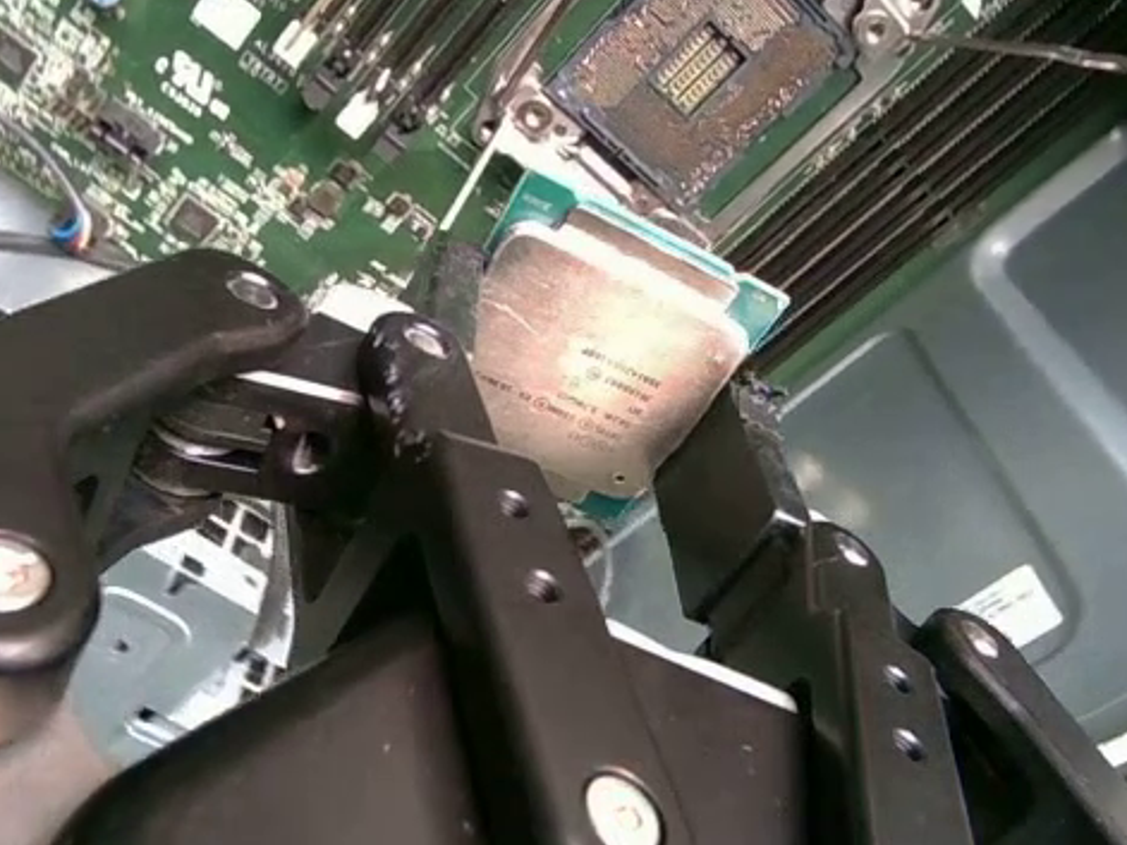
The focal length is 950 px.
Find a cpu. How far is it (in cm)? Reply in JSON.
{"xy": [601, 379], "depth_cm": 14.9}
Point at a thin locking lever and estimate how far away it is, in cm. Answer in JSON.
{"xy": [1068, 56], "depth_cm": 18.4}
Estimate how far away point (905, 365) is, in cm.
25.8
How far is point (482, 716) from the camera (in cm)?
7.0
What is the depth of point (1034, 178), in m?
0.253
